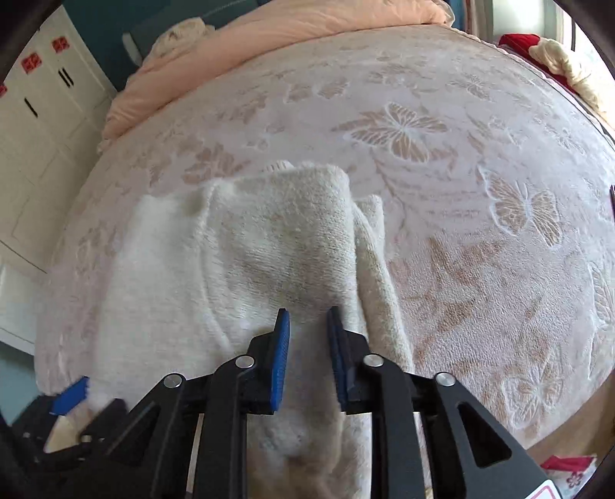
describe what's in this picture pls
A black two-finger gripper is over a pale garment laid on a bed with a butterfly-patterned cover, with white cabinet doors in the background.
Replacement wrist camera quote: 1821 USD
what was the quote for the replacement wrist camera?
The quote was 1821 USD.
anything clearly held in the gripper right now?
nothing clearly held
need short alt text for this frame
Black gripper over laid-out clothing
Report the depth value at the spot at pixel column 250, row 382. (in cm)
7.2 cm
